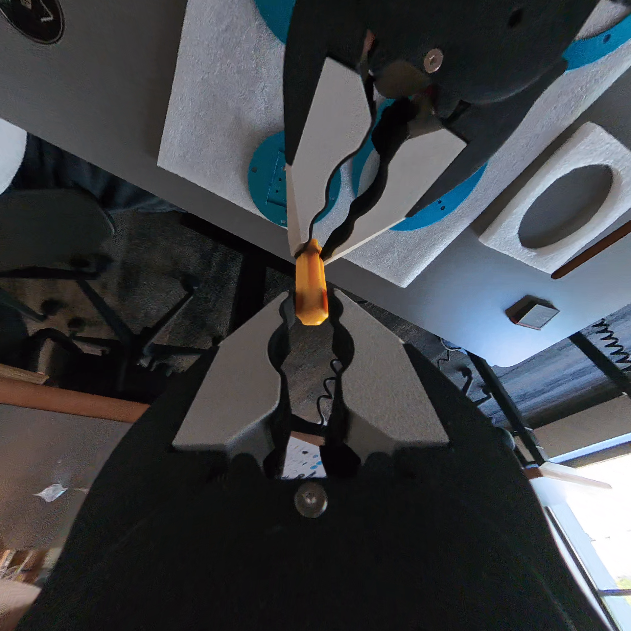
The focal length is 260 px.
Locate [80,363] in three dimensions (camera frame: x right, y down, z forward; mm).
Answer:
(-733, 150, 826)

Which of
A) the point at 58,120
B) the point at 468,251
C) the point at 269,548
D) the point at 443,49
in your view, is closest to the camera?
the point at 269,548

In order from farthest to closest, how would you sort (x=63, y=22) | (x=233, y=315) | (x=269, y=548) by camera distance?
(x=233, y=315) → (x=63, y=22) → (x=269, y=548)

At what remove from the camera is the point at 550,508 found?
2474 millimetres

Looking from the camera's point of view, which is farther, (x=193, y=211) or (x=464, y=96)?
(x=193, y=211)

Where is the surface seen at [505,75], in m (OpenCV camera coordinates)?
(0.065, -0.081, 0.090)

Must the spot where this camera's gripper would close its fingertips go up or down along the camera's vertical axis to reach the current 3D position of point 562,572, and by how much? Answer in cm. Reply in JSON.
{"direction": "down", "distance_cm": 5.6}

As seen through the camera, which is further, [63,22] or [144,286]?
[144,286]

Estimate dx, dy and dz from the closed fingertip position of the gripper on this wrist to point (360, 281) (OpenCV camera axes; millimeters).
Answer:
(56, -29, 168)

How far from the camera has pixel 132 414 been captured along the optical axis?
0.382m

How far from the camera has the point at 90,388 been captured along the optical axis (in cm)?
82.1

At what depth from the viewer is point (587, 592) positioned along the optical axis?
210.0cm

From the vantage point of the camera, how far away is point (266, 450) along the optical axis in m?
0.072

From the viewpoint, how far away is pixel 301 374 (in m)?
1.693

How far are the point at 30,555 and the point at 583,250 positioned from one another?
5062 millimetres

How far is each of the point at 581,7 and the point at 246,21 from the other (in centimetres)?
17.5

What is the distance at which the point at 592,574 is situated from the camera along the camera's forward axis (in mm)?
2177

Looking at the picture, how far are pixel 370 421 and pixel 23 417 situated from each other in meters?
0.489

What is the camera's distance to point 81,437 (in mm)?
396

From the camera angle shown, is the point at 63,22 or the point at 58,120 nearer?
the point at 63,22

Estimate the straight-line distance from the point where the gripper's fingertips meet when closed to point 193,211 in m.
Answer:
0.165

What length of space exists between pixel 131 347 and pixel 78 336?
307mm

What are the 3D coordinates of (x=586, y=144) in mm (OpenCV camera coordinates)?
(226, -143, 221)

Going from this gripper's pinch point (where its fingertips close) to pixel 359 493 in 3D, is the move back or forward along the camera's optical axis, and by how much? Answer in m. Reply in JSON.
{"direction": "back", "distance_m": 0.102}

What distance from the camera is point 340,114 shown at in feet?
0.341

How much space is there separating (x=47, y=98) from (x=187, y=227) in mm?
802

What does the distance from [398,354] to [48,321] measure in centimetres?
168.5
